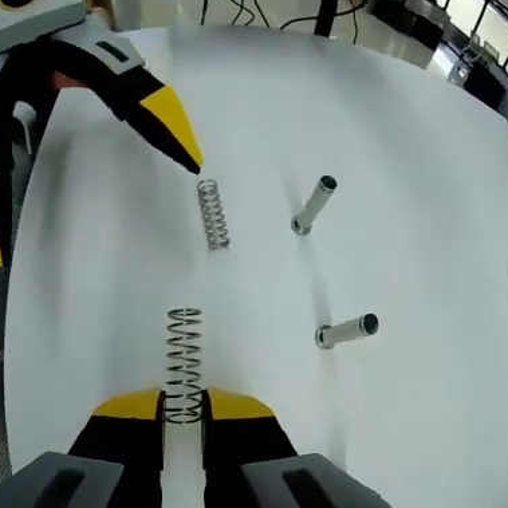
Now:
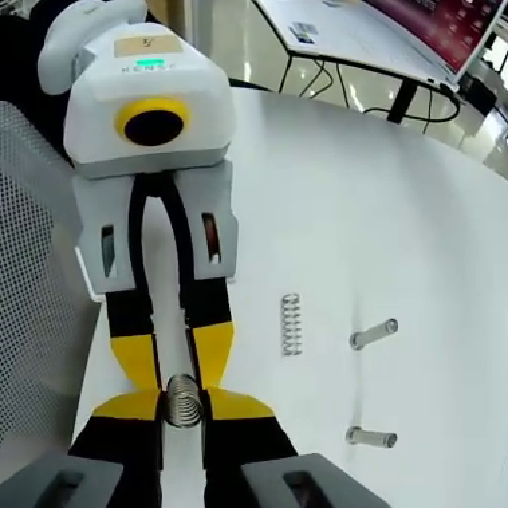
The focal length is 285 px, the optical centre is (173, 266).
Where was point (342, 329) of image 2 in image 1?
[280, 217]
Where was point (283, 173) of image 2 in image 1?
[191, 84]
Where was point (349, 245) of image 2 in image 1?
[272, 134]
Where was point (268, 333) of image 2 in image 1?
[189, 229]
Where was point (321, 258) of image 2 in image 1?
[240, 148]
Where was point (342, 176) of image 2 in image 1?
[258, 78]
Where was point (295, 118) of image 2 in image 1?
[205, 40]
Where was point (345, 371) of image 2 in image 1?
[294, 261]
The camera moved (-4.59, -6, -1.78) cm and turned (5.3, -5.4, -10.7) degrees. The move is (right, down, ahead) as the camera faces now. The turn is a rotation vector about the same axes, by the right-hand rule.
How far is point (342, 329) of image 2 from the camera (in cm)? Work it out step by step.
Same point in image 1: (280, 217)
Lens distortion: too large to triangulate
Estimated depth ≈ 21.8 cm
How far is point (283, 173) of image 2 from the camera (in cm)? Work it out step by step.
Same point in image 1: (191, 84)
Lens distortion: too large to triangulate
Estimated depth ≈ 29.9 cm
